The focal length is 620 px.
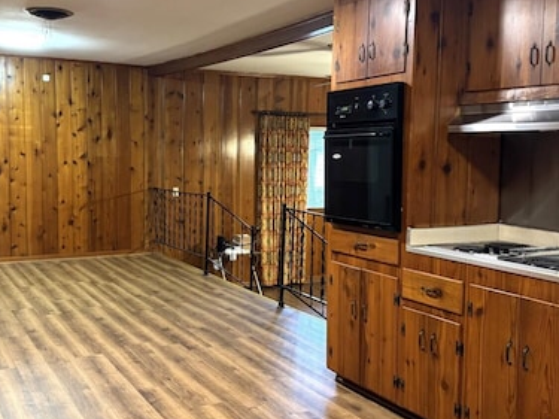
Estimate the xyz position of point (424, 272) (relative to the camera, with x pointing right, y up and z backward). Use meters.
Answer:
(0.70, -0.31, -3.09)

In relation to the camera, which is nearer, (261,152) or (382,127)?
(382,127)

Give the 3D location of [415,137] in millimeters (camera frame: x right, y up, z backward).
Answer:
(671, 357, -3141)

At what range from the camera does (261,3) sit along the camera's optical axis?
4.50 m

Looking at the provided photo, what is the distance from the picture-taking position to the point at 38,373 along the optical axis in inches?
145

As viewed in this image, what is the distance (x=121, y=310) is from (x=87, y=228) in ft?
9.11

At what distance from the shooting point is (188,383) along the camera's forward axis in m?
3.63

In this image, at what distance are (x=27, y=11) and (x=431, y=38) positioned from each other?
321 centimetres

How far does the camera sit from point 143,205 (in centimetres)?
813

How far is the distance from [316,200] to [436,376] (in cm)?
703

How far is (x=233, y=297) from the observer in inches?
229

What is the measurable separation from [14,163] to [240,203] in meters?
3.23

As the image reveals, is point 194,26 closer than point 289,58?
Yes

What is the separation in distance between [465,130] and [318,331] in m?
2.21

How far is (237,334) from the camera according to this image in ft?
15.2

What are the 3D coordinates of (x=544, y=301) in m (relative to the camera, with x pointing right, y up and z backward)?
(1.04, -0.36, -2.54)

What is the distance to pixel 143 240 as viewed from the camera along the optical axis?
26.8 feet

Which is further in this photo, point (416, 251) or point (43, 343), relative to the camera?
point (43, 343)

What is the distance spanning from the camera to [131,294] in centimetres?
583

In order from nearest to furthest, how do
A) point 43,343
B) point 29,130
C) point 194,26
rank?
point 43,343, point 194,26, point 29,130

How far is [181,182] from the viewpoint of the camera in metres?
8.47

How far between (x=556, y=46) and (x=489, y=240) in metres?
1.08

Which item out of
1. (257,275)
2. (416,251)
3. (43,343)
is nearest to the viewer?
(416,251)
